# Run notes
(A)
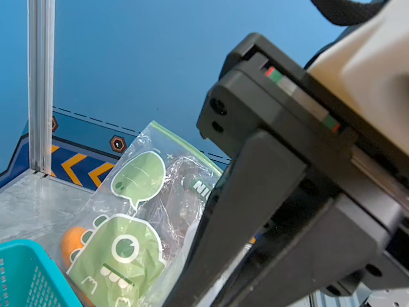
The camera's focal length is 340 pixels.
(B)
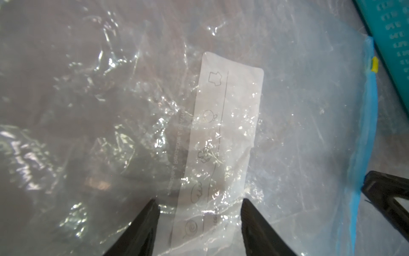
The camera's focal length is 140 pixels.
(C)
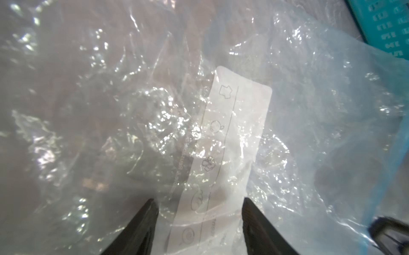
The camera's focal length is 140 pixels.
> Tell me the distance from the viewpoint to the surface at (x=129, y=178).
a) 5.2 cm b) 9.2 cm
b)
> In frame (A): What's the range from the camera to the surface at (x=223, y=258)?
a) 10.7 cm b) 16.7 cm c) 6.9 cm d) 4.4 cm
a)
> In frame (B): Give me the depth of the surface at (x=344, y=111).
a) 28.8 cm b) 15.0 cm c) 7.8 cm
b)
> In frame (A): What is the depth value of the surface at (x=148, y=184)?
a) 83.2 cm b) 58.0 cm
b)
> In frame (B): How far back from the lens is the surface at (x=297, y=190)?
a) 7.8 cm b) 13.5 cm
b)
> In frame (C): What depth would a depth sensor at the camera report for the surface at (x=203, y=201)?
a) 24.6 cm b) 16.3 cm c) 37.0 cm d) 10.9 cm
d)
